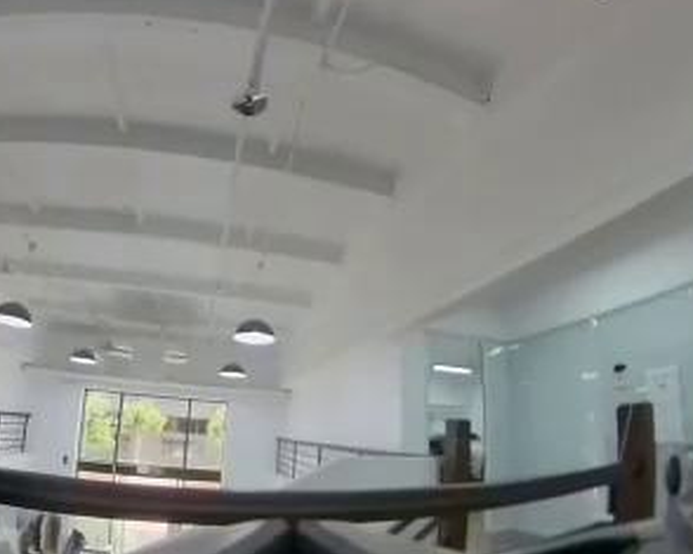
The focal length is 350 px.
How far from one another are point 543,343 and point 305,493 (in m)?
4.051

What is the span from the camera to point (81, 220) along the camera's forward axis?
12.007 feet

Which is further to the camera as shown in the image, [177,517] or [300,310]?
[300,310]

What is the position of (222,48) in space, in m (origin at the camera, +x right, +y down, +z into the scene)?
(-0.818, -1.686, 2.324)

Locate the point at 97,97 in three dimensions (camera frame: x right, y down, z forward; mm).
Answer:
(-2007, -1625, 2492)

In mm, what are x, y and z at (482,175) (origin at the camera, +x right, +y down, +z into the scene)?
(1048, -794, 2763)

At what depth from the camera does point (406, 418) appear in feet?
11.307

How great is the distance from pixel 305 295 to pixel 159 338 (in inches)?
101.58

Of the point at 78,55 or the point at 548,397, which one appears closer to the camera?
the point at 78,55

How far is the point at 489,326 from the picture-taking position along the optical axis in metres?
4.143

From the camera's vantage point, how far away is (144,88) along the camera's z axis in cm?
252.4

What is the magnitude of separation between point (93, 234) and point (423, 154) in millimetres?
3932

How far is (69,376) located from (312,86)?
218.63 inches

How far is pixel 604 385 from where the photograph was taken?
10.383 ft

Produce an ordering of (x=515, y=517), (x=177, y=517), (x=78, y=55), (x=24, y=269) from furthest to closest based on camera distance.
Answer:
(x=24, y=269) → (x=515, y=517) → (x=78, y=55) → (x=177, y=517)

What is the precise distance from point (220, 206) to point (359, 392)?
2784 mm

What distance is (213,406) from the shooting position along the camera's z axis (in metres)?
5.106

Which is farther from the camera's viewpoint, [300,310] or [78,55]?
[300,310]

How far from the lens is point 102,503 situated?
49.9 cm

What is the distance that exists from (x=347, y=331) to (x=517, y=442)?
8.202ft

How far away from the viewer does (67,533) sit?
12.617ft

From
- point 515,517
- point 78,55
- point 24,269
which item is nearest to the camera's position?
point 78,55

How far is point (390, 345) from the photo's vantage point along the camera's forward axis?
3805 millimetres
